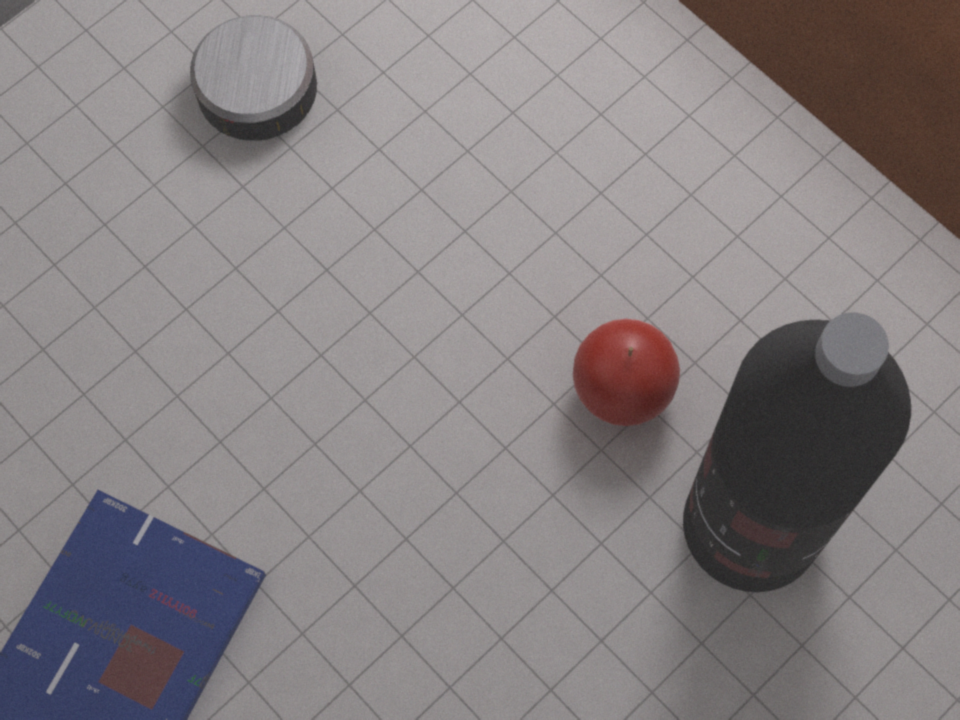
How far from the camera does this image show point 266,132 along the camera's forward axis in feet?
3.57

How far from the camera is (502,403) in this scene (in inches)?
40.53

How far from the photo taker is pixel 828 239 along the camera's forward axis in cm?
106.9

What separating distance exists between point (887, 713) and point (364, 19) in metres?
0.59

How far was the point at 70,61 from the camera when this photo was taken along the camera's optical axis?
1126 millimetres

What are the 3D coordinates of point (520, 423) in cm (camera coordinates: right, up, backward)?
(2.6, -4.1, -102.4)

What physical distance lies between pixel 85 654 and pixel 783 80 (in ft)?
2.30

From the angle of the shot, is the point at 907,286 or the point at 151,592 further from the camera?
the point at 907,286

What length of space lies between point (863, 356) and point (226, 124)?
1.753ft

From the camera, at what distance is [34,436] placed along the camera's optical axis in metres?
1.02

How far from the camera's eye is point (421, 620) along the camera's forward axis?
0.98 meters

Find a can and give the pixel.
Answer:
(254, 77)

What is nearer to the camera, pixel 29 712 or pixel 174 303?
pixel 29 712

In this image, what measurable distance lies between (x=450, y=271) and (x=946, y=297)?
1.088 ft

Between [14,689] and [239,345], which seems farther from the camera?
[239,345]

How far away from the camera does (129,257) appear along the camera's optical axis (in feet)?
3.51

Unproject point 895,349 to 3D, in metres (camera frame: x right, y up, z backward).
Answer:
(0.274, 0.007, -1.040)

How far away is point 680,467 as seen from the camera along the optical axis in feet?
3.32
